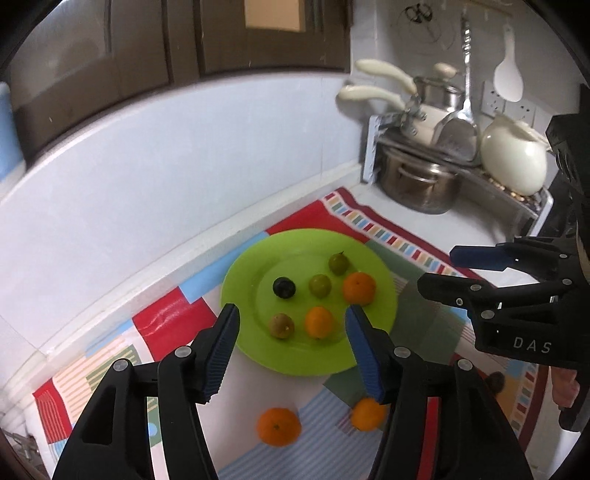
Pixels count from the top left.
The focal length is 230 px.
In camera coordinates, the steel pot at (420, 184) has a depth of 37.1 cm.
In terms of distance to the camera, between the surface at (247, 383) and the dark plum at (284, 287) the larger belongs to the dark plum at (284, 287).
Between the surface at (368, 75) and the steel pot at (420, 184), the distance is 27.2 cm.
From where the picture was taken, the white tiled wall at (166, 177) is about 21.8 cm away.
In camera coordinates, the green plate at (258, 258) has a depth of 31.5 cm.
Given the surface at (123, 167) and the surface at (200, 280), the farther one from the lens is the surface at (200, 280).
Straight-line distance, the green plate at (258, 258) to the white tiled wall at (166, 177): 16.5 cm.
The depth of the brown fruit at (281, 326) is 22.8 cm.
